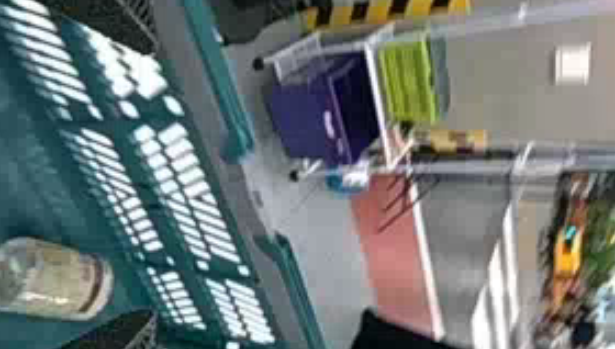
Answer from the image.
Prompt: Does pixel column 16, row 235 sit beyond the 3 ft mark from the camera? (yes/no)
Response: No

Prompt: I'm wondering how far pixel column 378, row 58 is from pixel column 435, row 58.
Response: Approx. 0.7 ft

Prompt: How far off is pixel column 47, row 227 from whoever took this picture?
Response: Approx. 1.6 ft

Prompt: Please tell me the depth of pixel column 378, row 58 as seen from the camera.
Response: Approx. 6.2 ft

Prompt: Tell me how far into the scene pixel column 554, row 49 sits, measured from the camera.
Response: Approx. 5.9 ft

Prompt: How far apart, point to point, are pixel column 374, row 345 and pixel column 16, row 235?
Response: Approx. 8.2 ft

